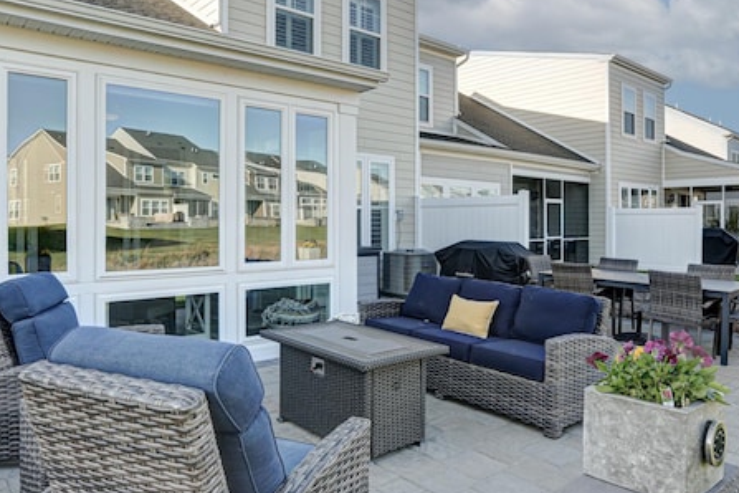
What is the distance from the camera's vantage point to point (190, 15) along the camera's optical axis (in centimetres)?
774

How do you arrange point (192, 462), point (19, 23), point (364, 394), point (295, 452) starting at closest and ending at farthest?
point (192, 462)
point (295, 452)
point (364, 394)
point (19, 23)

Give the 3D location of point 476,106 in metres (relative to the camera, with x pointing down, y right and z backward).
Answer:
(-4.20, 3.21, -16.77)

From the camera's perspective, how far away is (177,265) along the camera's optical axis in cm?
533

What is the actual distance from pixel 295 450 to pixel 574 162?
1365 cm

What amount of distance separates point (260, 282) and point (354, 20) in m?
5.46

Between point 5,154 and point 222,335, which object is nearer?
point 5,154

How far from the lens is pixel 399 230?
1015 cm

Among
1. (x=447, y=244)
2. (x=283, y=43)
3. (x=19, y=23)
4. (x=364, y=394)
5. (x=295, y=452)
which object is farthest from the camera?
(x=447, y=244)

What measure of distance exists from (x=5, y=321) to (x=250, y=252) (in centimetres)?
279

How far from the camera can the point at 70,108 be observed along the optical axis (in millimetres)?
4649

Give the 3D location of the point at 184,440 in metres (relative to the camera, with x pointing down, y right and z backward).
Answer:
(0.51, -0.49, -1.42)

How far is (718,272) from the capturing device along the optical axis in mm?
7666

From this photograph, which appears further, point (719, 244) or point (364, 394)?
point (719, 244)

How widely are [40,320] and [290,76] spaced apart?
3.72 metres

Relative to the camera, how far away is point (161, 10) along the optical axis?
6958mm

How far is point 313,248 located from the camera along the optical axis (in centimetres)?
637

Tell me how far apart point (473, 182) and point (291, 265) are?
6.97 metres

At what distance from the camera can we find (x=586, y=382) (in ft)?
14.2

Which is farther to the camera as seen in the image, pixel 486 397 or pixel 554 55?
pixel 554 55

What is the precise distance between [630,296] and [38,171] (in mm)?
7741

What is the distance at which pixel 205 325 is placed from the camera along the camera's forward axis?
554cm

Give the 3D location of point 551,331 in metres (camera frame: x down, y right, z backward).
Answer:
(0.71, 1.50, -4.65)
